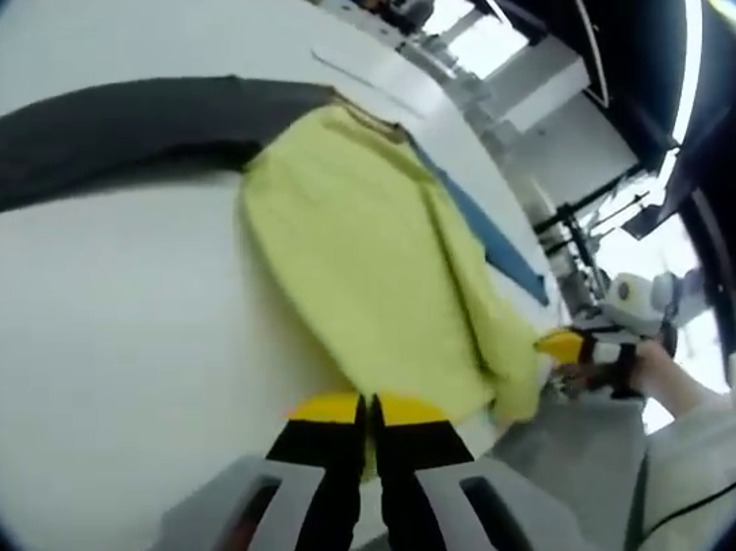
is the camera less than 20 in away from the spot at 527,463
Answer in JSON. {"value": true}
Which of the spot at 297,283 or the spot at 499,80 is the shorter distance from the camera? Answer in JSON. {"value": "spot at 297,283"}
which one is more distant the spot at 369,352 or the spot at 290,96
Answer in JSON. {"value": "spot at 290,96"}
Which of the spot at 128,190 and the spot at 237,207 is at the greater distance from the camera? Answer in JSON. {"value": "spot at 237,207"}
